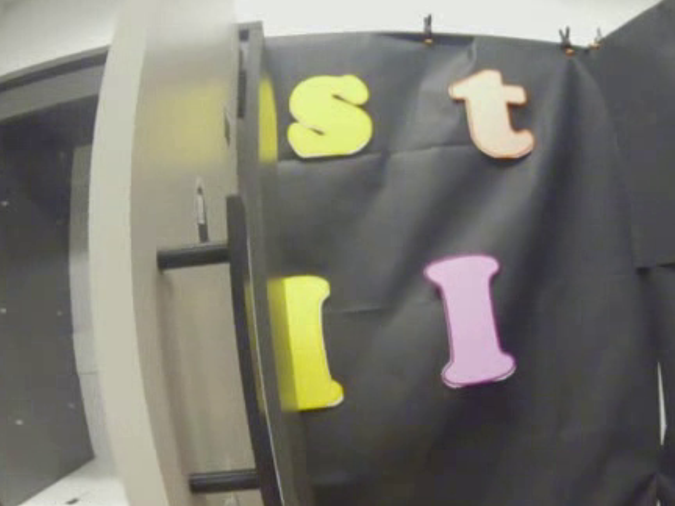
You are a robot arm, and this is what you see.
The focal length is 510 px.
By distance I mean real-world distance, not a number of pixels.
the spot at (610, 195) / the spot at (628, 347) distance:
0.36 m
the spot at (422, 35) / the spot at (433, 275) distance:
0.69 m
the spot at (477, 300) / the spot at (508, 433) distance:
0.31 m
